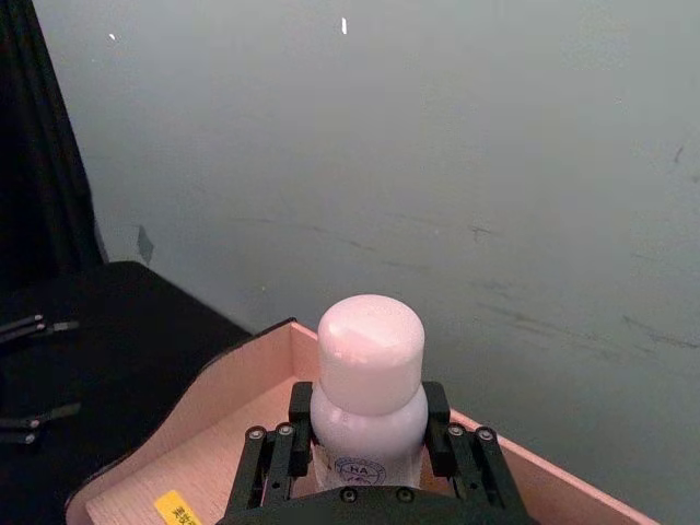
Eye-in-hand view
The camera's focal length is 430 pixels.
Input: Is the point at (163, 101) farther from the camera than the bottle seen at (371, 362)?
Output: yep
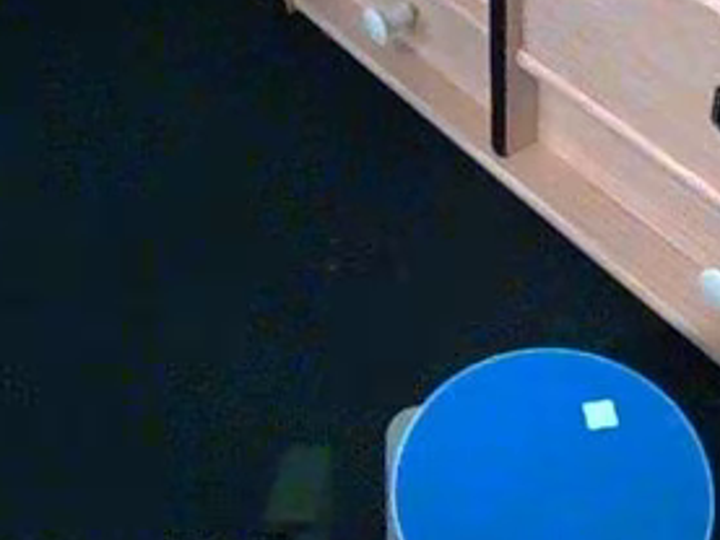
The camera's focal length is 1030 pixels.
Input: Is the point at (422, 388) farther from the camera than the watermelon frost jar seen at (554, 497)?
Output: yep
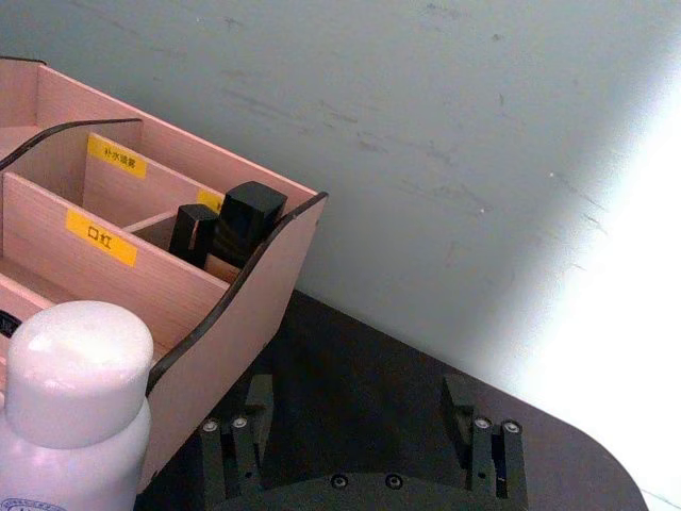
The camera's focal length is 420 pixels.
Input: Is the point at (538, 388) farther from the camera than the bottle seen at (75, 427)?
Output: yep
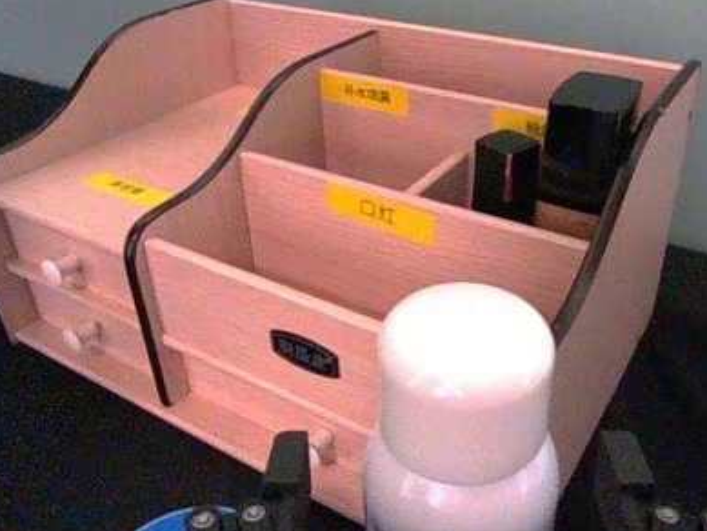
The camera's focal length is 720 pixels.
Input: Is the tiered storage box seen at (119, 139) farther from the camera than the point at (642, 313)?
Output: yep
